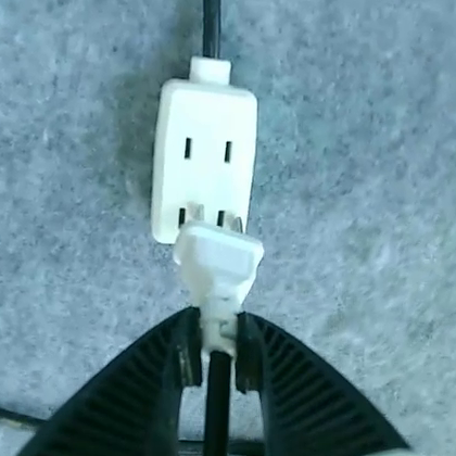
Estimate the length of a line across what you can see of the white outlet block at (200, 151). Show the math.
Real size ≈ 3.5 cm
Edge pixels: (155, 148), (254, 155)
Size in pixels = sqrt((254 - 155)^2 + (155 - 148)^2) = 99 px
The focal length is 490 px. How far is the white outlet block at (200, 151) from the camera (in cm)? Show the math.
Depth = focal length * real size / size in pixels = 490 * 3.5 / 99 = 17.3 cm
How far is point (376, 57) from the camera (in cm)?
18.5
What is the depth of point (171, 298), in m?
0.20
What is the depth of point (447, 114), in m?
0.20
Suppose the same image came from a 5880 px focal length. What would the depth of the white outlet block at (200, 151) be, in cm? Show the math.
Depth = focal length * real size / size in pixels = 5880 * 3.5 / 99 = 207.9 cm
